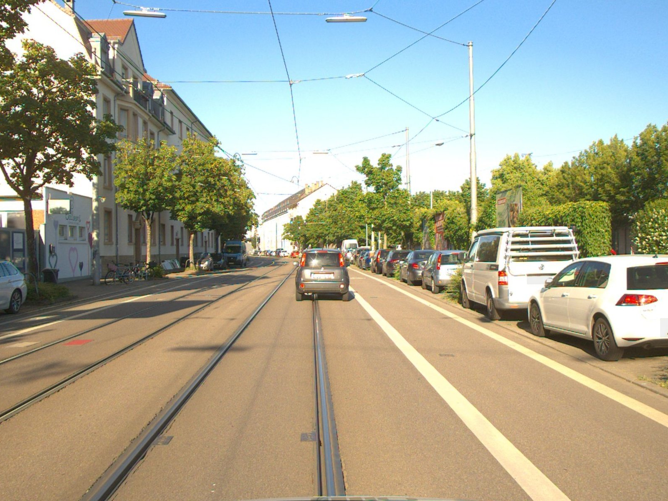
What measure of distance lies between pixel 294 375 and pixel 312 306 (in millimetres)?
10125

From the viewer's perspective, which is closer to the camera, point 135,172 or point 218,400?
point 218,400

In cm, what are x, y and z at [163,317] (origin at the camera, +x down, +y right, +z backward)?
(150, -402, -1587)

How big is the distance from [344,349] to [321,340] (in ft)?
3.14

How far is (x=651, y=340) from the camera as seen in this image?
9.38 meters

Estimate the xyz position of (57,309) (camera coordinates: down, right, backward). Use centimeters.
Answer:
(167, -816, -1982)

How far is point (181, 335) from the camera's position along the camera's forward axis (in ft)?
40.5

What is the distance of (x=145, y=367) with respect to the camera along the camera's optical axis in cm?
893

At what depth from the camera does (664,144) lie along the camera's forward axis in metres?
47.1

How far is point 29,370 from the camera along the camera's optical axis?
347 inches

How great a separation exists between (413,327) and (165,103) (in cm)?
4715

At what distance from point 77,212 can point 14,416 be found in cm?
2959

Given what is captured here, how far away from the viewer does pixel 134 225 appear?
144 ft

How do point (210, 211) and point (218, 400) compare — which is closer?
point (218, 400)

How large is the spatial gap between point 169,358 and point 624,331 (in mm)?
6485

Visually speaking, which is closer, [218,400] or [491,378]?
[218,400]

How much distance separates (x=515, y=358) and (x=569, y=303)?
1.72 metres

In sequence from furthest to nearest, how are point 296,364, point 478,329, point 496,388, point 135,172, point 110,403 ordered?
point 135,172 > point 478,329 > point 296,364 > point 496,388 > point 110,403

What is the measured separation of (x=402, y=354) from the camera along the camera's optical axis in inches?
401

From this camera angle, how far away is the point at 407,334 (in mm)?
12452

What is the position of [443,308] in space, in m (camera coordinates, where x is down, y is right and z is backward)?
(1.50, 2.97, -18.39)

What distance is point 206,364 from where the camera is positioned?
9166mm

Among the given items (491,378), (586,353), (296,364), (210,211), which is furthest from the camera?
(210,211)
